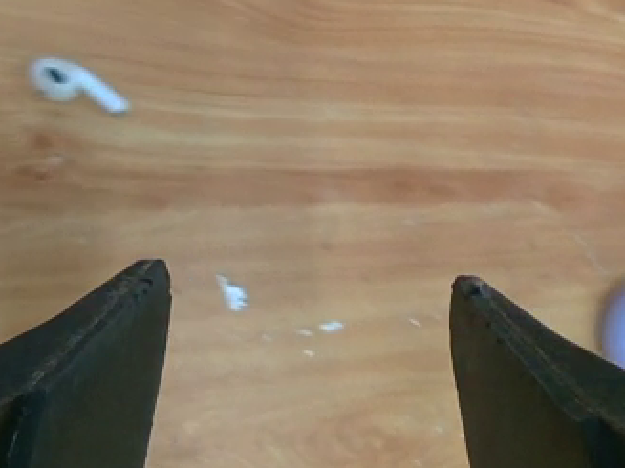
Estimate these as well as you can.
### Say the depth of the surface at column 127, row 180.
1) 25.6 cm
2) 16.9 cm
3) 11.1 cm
1

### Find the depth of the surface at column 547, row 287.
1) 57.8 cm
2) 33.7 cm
2

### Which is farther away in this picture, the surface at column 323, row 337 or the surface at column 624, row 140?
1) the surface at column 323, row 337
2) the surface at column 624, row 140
2

